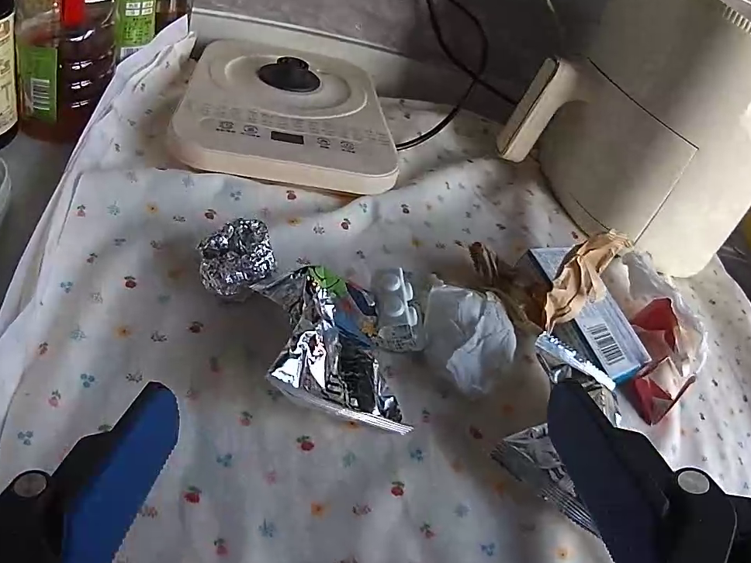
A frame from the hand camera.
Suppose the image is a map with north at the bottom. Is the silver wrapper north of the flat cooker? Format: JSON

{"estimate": "yes"}

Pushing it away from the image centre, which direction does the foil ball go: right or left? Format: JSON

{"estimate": "left"}

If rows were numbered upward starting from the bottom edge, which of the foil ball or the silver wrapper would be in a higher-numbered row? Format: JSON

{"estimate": "the foil ball"}

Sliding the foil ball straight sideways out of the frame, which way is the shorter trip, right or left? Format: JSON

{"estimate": "left"}

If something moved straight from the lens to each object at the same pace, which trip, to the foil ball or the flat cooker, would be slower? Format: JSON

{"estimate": "the flat cooker"}

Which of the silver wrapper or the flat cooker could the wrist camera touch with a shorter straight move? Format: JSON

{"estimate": "the silver wrapper"}

